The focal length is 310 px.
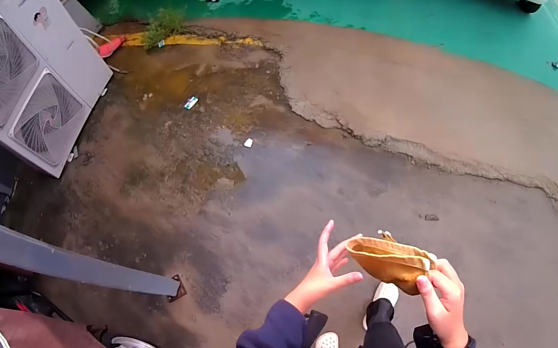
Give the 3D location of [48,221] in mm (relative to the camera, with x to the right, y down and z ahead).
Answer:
(-1607, 299, 1687)

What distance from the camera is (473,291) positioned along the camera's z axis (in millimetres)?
1170

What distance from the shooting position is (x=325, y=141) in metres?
1.628

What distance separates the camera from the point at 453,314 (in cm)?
33.4

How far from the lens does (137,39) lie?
2220 millimetres

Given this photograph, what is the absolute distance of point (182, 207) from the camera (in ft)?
5.284

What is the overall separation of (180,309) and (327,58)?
167.1 centimetres

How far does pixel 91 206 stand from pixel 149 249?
0.566 metres

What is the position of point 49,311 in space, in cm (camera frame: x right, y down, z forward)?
(-124.6, 69.9, 118.5)

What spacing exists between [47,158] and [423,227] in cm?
236.6

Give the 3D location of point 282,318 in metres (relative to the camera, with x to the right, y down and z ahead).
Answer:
(0.002, 0.232, 0.459)

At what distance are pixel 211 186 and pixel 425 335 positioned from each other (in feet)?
4.606

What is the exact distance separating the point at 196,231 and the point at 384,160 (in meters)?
1.038

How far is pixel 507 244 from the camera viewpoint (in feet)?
4.041

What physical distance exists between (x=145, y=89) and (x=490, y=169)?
222.9 cm

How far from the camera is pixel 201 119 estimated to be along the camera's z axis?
5.933 ft

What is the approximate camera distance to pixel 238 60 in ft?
6.442

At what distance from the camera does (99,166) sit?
1.833 m
